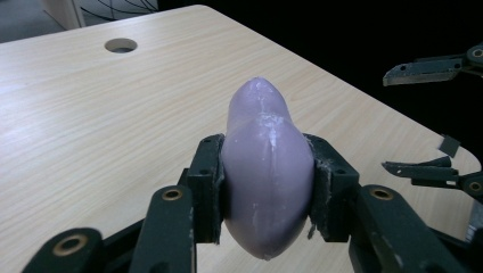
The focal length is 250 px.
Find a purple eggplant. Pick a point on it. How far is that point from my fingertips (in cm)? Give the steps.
Where the fingertips would meet: at (262, 153), depth ≈ 11.4 cm
Purple eggplant: at (267, 156), depth ≈ 7.3 cm
Ahead = object depth - fingertip depth = 7.3 - 11.4 = -4.1 cm
Right of the fingertips ≈ -0.2 cm
Down from the fingertips ≈ -0.2 cm
Total distance = sqrt(ahead^2 + right^2 + down^2) = sqrt((-4.1)^2 + (-0.2)^2 + (-0.2)^2) = 4.1 cm
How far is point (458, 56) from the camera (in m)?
0.157
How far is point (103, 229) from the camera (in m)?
0.208
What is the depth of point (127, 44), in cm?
41.5
